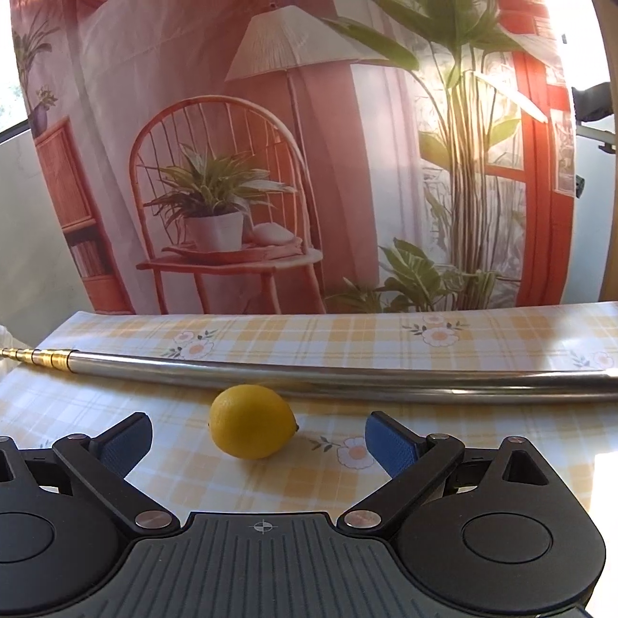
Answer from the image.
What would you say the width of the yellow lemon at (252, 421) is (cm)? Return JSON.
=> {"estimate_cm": 6.1}
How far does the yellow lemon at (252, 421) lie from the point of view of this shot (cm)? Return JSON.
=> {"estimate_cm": 24.0}
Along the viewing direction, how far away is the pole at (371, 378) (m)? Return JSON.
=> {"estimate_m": 0.272}
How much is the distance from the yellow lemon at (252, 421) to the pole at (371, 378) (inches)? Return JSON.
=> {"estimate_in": 4.0}
